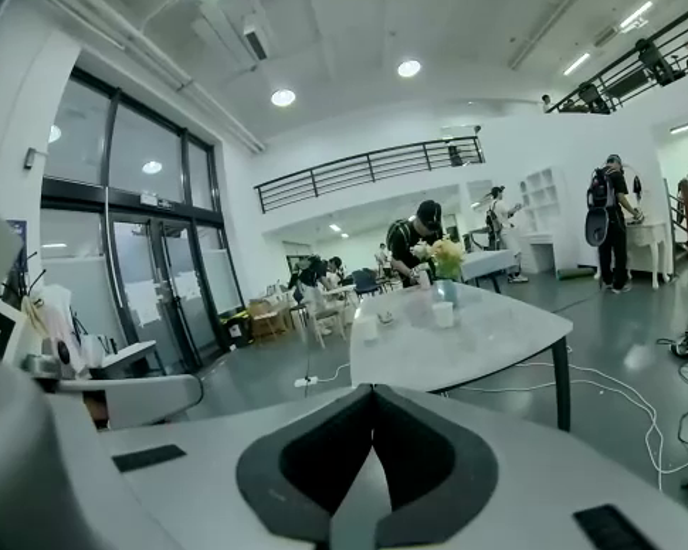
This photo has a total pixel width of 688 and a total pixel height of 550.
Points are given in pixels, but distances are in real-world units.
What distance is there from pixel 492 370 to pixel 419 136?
6070mm

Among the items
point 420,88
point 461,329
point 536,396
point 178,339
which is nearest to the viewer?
point 461,329

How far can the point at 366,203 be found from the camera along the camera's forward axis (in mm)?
5095

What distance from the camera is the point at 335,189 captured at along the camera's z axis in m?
5.17

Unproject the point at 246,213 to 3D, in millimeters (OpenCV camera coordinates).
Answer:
(-2298, -1430, 4783)

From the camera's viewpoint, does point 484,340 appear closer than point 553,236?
Yes

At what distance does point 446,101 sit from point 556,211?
4240 millimetres

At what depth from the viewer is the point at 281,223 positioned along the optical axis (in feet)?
17.52

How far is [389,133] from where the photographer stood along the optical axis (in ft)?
16.05

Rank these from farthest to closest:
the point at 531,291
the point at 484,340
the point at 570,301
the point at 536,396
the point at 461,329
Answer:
the point at 531,291 > the point at 570,301 > the point at 536,396 > the point at 461,329 > the point at 484,340

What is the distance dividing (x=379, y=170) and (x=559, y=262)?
14.413 ft

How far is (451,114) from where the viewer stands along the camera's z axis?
14.982 feet

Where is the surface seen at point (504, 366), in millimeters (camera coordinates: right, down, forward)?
(340, 199, 360)

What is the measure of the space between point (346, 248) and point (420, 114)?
14.045ft

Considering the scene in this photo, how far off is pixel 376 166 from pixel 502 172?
3.01 meters

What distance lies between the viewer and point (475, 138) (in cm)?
445.2

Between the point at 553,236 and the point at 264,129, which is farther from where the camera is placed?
the point at 264,129

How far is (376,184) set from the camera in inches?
197.11

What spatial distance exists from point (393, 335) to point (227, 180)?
5.06 meters

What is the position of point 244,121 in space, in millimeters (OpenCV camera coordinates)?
(-2527, -3745, 4489)

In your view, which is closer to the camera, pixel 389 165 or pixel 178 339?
pixel 178 339

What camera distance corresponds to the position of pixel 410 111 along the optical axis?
15.546 feet

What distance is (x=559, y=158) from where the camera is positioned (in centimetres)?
219.7
